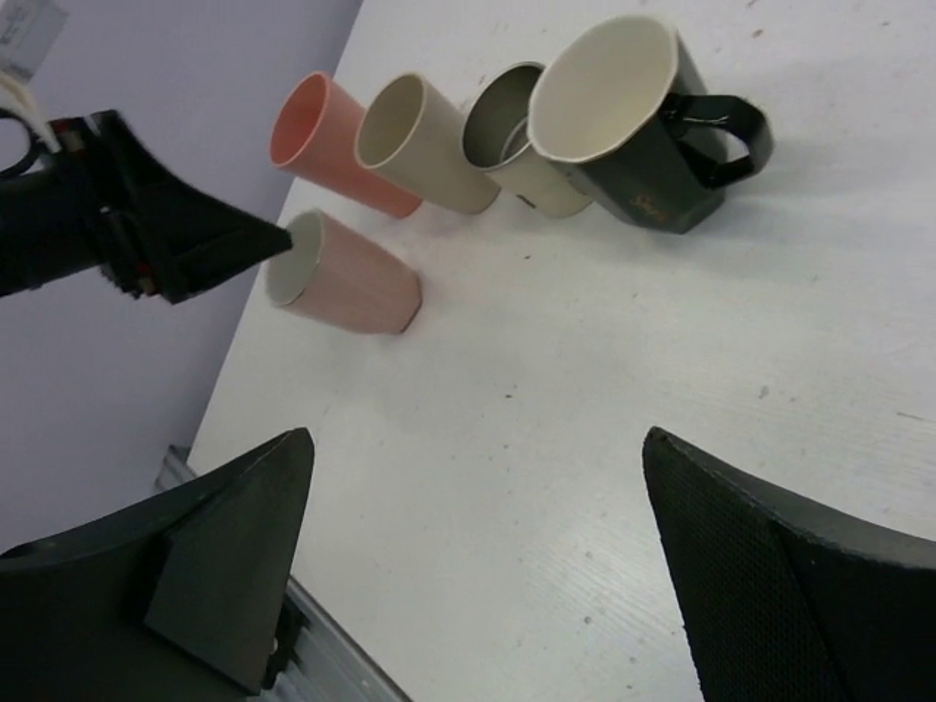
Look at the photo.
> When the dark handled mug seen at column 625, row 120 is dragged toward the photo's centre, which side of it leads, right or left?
Left.
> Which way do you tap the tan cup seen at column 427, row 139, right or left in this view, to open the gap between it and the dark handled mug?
Left.
